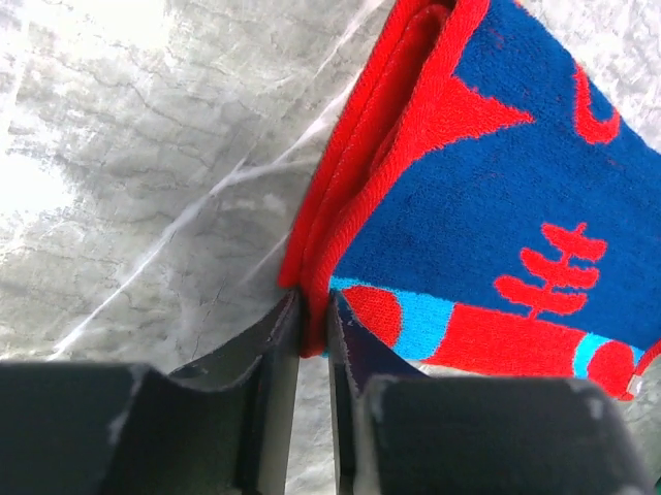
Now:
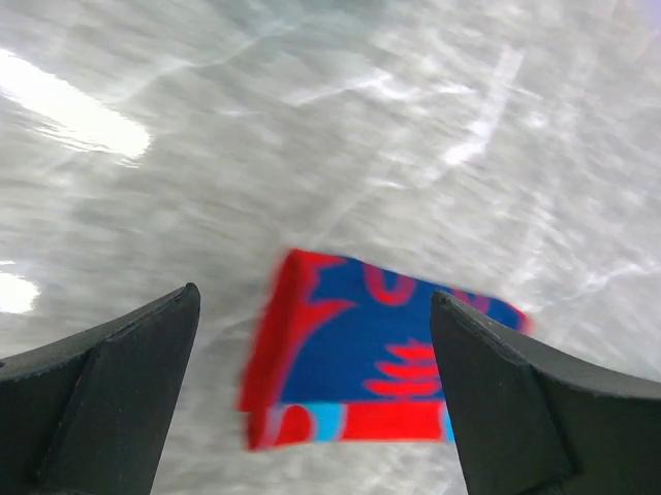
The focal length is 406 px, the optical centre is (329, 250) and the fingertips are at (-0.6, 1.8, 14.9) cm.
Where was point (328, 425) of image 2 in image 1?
[419, 330]
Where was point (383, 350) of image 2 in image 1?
[537, 226]
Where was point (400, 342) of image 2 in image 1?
[565, 222]
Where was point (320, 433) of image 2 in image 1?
[405, 342]
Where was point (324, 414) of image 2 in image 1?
[417, 310]
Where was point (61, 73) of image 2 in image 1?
out of view
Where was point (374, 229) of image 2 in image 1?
out of view
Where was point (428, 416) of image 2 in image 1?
[562, 347]
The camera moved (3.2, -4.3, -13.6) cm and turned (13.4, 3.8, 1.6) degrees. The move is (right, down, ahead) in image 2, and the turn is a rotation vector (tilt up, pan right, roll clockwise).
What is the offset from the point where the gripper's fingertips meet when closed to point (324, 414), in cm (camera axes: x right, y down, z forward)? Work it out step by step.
In image 1: (417, 310)
Lens distortion: small
With the camera's turn undone = (417, 310) rotated by (-13.4, -3.8, -1.6) degrees = (397, 409)
Shift in x = 397 - 324 = 73 px
Pixels from centre = 397 - 329 = 68 px
Depth = (focal length * move right - pixels from centre * move ahead) / shift = (406 * 3.2 - 68 * (-13.6)) / 73 = (1299.2 - (-924.8)) / 73 = 2224 / 73 = 30.5 cm
Right of the camera = (x - centre x) * depth / focal length = (324 - 329) * 30.5 / 406 = -0.4 cm
Down from the camera = (y - centre y) * depth / focal length = (414 - 250) * 30.5 / 406 = 12.3 cm
Offset = (right, down, depth) - fingertips = (-0.4, 12.3, 30.5) - (-0.6, 1.8, 14.9) = (0.2, 10.5, 15.6) cm
Would the fingertips close on that exact spot? no
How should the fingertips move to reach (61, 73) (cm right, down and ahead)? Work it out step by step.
In image 1: out of view, so can't triangulate
Depth ~ 20.1 cm
Right of the camera ~ -13.5 cm
Down from the camera ~ -8.9 cm
Offset = (right, down, depth) - fingertips = (-13.5, -8.9, 20.1) - (-0.6, 1.8, 14.9) = (-12.9, -10.7, 5.2) cm
Would the fingertips close on that exact spot? no
